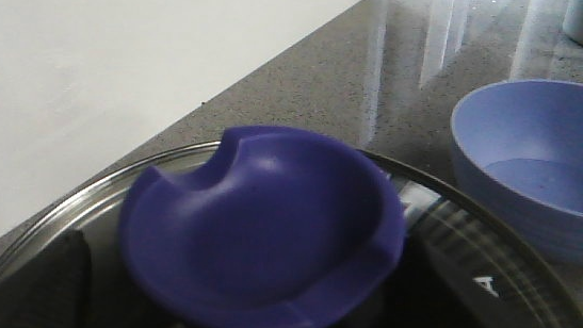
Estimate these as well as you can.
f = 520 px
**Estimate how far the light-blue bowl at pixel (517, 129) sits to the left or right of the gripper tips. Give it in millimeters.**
right by 216 mm

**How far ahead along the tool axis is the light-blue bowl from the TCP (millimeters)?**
approximately 280 mm

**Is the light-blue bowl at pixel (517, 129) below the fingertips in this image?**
no

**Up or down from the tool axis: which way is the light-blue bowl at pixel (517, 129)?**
down

